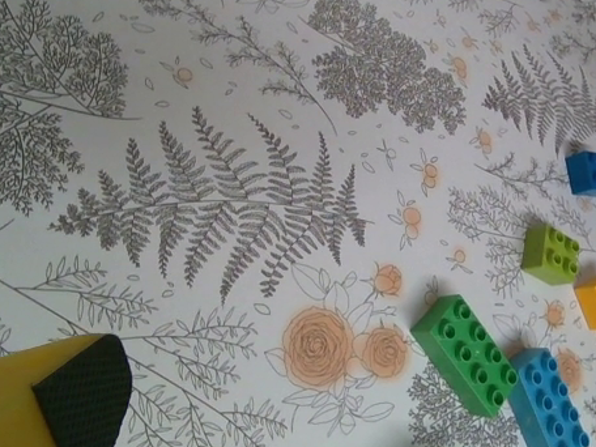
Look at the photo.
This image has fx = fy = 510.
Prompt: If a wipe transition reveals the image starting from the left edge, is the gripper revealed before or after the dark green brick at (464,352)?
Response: before

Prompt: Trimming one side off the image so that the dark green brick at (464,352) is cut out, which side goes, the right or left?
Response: right

